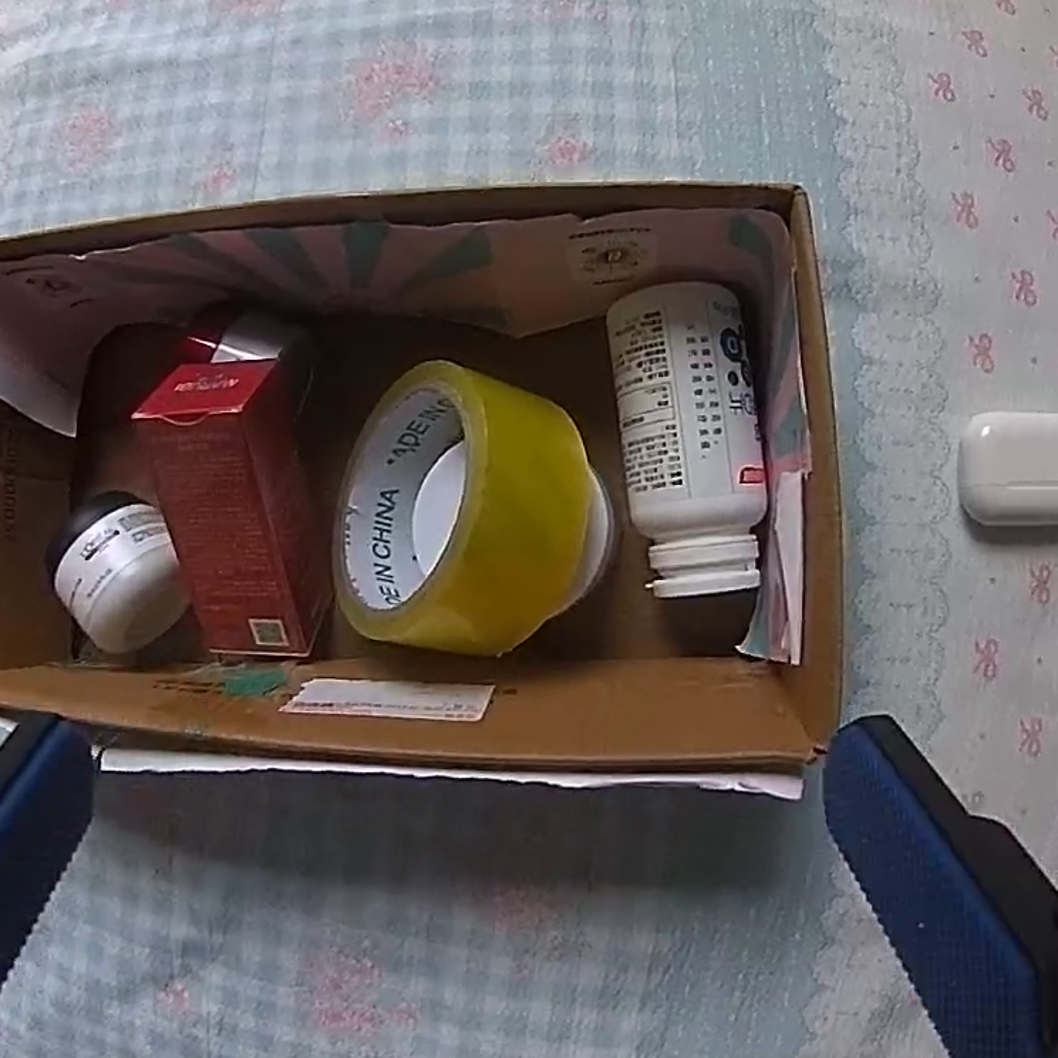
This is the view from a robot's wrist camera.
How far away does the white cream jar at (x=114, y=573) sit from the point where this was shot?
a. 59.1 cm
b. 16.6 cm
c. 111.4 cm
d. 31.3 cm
d
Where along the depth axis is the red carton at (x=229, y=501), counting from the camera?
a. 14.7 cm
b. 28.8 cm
b
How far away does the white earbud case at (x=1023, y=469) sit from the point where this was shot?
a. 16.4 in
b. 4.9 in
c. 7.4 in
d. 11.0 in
d
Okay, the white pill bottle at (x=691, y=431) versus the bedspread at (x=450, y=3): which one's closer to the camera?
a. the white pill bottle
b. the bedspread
a
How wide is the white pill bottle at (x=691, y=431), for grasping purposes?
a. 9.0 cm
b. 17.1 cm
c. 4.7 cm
c
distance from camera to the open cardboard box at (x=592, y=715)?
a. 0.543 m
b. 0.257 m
b
